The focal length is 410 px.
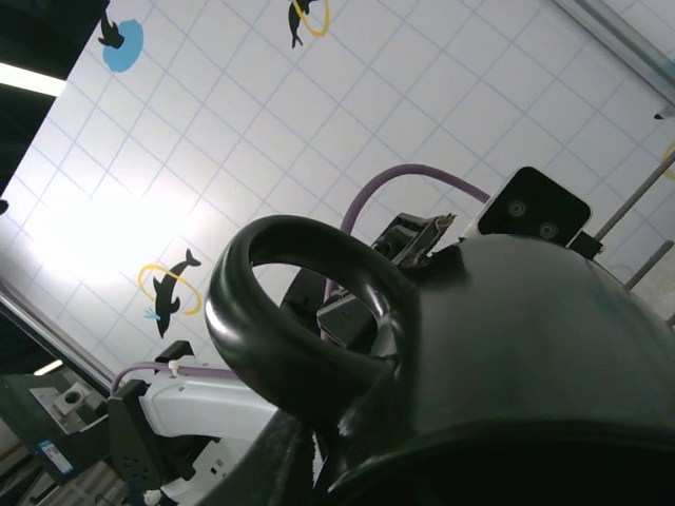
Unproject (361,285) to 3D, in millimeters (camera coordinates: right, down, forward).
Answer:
(5, 8, 109)

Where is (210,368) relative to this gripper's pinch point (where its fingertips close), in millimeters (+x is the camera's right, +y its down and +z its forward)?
(-124, 72, 287)

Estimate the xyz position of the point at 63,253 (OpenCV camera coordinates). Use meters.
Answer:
(-0.560, 0.000, 0.824)

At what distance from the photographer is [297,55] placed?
67.6 cm

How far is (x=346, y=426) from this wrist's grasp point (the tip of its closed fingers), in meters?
0.02

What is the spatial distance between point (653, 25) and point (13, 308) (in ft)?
3.98

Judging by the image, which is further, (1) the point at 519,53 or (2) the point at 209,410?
(1) the point at 519,53

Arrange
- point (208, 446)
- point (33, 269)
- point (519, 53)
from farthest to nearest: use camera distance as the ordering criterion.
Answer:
point (33, 269) → point (519, 53) → point (208, 446)

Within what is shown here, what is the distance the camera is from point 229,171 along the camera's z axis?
0.73m

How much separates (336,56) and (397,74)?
0.336ft

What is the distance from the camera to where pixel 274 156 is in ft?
2.35

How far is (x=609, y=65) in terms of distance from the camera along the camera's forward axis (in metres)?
0.61

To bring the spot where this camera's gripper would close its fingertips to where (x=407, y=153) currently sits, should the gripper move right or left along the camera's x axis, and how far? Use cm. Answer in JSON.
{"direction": "right", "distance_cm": 10.7}

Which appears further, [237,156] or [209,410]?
[237,156]

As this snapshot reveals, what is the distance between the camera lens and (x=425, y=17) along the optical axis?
2.091 feet

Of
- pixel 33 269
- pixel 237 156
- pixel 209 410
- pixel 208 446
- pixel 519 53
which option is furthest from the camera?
pixel 33 269

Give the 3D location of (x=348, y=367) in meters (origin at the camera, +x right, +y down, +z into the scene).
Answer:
(0.001, 0.020, 0.073)

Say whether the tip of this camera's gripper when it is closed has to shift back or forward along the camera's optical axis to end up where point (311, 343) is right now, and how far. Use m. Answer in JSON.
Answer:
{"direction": "back", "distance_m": 0.022}

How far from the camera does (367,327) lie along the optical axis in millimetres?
171

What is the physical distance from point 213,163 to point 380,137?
29.9 centimetres

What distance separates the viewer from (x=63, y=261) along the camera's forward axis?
0.83 meters

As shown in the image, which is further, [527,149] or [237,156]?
[237,156]

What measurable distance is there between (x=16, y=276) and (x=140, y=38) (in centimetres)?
55.8

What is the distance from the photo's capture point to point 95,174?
30.57 inches

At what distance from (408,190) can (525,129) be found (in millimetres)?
205

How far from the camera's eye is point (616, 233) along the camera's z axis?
25.84 inches

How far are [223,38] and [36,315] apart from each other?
0.68m
